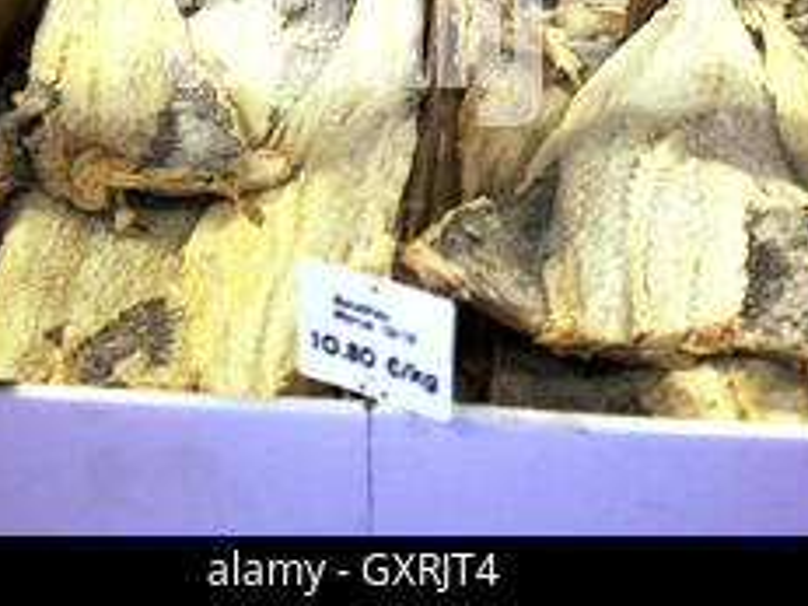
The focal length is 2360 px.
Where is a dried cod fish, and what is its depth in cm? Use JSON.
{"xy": [666, 208], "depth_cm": 142.3}
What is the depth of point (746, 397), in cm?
133.3
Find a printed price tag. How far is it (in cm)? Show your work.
Location: (376, 338)
Edges: (299, 292), (449, 383)
Span in pixels = √((449 − 299)² + (383 − 292)²) = 175 px
Actual span ≈ 9.2 cm
Depth = focal length × actual span / span in pixels = 2360 × 9.2 / 175 = 124.1 cm
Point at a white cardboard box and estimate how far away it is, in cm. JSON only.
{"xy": [355, 450], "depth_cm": 124.9}
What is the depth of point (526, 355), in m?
1.395
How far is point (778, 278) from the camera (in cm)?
136.7
